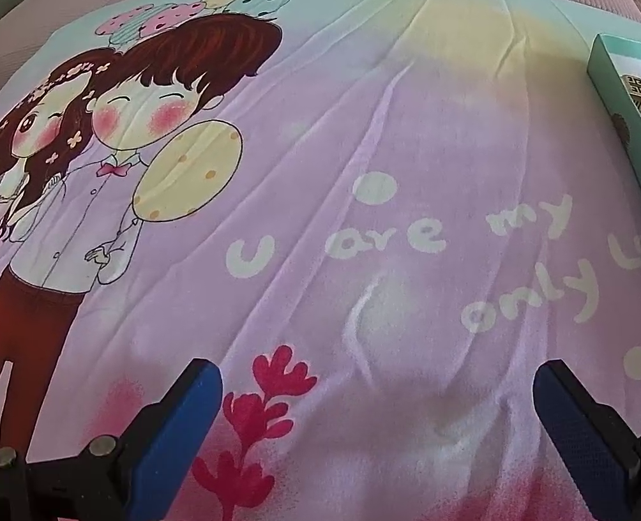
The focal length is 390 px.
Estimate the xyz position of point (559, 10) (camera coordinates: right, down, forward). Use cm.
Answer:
(18.3, -20.3, 22.3)

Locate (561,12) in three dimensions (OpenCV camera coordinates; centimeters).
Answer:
(18.3, -19.9, 22.1)

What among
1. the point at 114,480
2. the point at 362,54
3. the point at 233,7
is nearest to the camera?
the point at 114,480

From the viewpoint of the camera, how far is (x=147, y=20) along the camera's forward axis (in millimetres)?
295

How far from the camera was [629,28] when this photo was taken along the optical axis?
21.1 cm

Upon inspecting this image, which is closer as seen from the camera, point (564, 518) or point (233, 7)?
point (564, 518)

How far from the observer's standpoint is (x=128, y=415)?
135 mm

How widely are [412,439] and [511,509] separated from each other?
43 millimetres

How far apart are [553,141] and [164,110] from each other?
22.4 centimetres

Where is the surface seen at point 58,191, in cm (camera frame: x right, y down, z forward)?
(-17.0, -4.2, 20.9)

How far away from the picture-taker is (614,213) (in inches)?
5.58

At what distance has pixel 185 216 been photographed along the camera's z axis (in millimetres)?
179

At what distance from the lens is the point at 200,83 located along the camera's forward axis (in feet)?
0.728

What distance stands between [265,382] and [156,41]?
0.279m

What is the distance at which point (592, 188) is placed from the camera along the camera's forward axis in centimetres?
15.0

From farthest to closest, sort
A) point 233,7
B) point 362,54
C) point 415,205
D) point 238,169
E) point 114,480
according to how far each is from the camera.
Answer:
point 233,7 → point 362,54 → point 238,169 → point 415,205 → point 114,480

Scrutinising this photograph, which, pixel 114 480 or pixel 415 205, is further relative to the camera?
pixel 415 205

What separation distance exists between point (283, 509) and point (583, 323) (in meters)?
0.129

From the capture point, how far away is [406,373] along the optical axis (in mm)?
129

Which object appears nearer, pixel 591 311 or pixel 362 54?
pixel 591 311

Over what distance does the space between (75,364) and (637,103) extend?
324 mm

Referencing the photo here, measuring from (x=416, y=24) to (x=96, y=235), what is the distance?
0.234 metres

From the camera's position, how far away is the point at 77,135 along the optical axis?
22.9 centimetres
